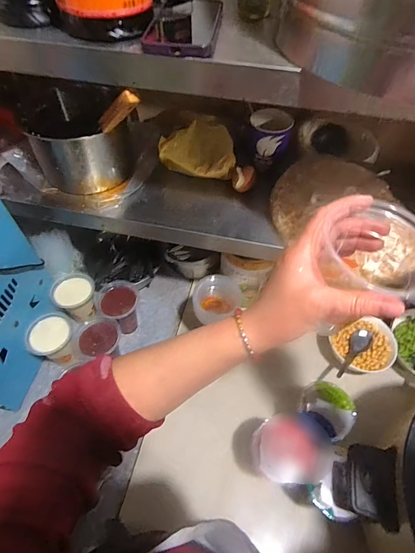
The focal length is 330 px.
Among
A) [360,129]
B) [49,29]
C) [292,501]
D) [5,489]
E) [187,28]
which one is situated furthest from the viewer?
[360,129]

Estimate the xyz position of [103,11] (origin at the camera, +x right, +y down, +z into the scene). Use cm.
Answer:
(-11.5, -29.2, 36.8)

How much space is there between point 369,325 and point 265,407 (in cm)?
29.5

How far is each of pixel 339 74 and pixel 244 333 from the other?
303 mm

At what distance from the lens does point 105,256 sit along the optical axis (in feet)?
2.767

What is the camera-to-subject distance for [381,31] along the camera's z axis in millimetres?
330

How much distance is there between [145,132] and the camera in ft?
2.310

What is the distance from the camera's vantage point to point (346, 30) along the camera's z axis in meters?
0.342

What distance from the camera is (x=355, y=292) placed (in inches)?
9.69

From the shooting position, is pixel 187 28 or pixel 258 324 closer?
pixel 258 324

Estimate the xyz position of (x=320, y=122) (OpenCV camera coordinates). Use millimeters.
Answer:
(231, -316, 682)

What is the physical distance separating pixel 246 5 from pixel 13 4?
0.290m

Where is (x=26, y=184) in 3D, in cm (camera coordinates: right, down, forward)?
(-36.3, -18.5, 67.0)

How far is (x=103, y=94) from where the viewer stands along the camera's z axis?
611 mm

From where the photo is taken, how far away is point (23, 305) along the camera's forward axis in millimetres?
647

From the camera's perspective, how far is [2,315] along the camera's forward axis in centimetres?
59.9

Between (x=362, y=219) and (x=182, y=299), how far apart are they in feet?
1.969

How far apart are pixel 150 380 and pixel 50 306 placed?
499 millimetres

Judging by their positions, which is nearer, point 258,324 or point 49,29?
point 258,324

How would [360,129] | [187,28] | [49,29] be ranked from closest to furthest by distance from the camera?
1. [49,29]
2. [187,28]
3. [360,129]

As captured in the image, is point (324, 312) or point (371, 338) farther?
point (371, 338)

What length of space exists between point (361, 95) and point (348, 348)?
0.525 meters

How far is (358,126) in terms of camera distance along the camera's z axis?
2.222 feet
